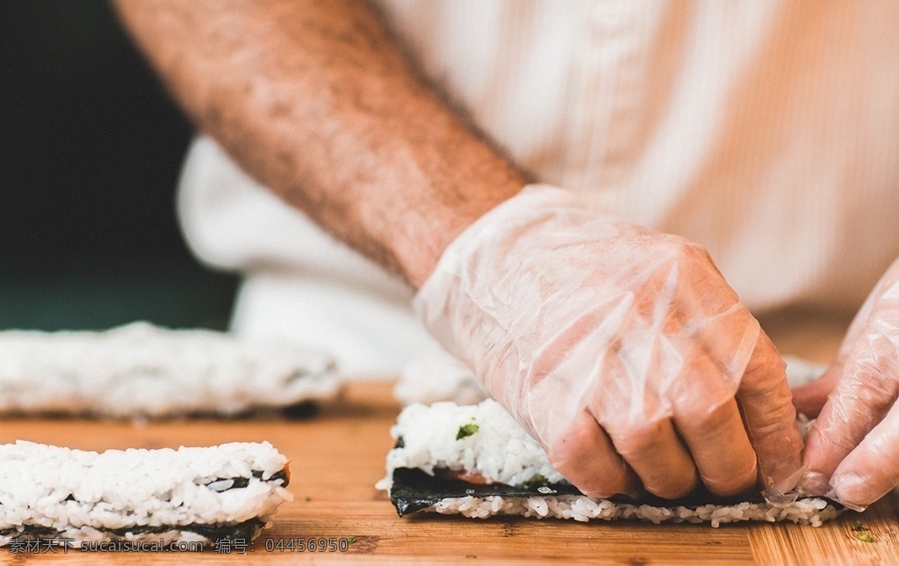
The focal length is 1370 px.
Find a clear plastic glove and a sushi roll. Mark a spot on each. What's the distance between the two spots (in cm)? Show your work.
Clear plastic glove: at (614, 350), depth ≈ 52.6 cm
Sushi roll: at (528, 482), depth ≈ 56.6 cm
Difference in the image plane ≈ 6.4 cm
Depth difference = 56.6 - 52.6 = 4.0 cm
Straight-line distance = sqrt(difference in the image plane^2 + depth difference^2) = sqrt(6.4^2 + 4.0^2) = 7.5 cm
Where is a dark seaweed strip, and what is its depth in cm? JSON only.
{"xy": [441, 489], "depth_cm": 56.9}
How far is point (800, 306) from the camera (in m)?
0.73
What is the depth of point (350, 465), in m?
0.63
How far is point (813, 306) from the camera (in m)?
0.73
